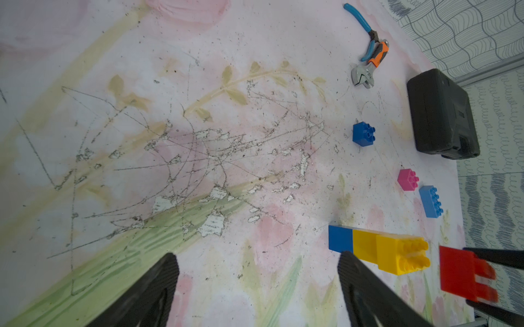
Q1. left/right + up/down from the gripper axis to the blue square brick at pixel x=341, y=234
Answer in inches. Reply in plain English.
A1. Shift 4.5 inches to the right and 4.4 inches down.

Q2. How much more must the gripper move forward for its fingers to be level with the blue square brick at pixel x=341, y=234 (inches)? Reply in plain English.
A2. The blue square brick at pixel x=341, y=234: 4.7 inches.

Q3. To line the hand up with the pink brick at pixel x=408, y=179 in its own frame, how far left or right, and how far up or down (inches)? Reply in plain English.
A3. In the tool frame, pointing the fingers straight at the pink brick at pixel x=408, y=179 calls for a shift of 12.2 inches to the right and 4.7 inches down.

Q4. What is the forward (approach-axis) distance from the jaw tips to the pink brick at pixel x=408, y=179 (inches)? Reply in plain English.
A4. Estimated 10.1 inches.

